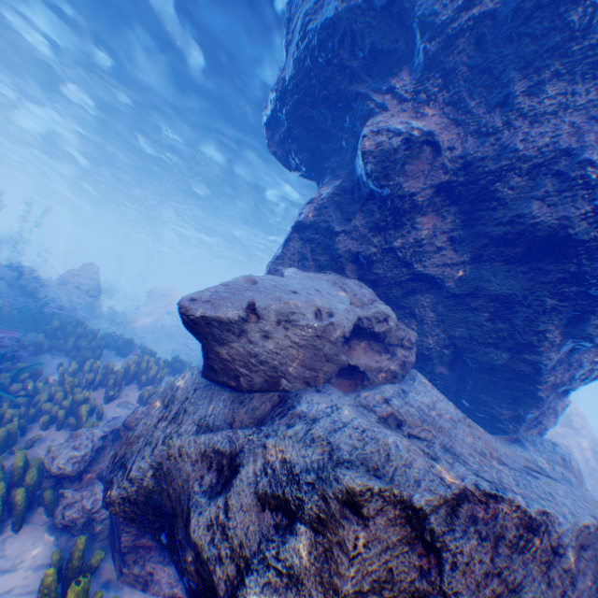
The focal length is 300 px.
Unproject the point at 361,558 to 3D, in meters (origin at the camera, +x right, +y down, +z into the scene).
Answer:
(0.44, 1.84, 2.12)

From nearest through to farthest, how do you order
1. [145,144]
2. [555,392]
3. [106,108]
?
[555,392], [106,108], [145,144]

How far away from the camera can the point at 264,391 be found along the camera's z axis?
13.6 ft

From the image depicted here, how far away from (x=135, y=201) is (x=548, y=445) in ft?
116

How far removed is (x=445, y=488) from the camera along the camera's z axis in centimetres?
249

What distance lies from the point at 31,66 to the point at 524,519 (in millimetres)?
23563

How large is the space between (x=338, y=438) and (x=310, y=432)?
275mm

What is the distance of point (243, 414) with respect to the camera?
12.6 feet

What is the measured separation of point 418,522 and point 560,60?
242 inches

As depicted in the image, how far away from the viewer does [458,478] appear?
9.02 ft

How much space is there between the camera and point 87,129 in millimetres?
19094

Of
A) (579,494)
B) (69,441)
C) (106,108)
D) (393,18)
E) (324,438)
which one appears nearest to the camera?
(324,438)

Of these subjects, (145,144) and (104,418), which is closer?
(104,418)

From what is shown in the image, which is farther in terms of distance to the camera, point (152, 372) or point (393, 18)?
point (152, 372)

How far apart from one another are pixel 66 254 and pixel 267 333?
59611 mm

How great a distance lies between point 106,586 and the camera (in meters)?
3.93

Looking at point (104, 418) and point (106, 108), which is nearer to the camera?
point (104, 418)

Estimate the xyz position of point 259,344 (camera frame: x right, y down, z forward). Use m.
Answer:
(-0.55, 0.62, 4.11)

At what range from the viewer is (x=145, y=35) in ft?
35.4

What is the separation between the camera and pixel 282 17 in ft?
28.4

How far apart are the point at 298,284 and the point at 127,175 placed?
25.9m

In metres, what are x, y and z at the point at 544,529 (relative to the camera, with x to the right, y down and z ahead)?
(2.17, 2.03, 2.64)

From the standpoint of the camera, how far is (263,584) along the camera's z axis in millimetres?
2076
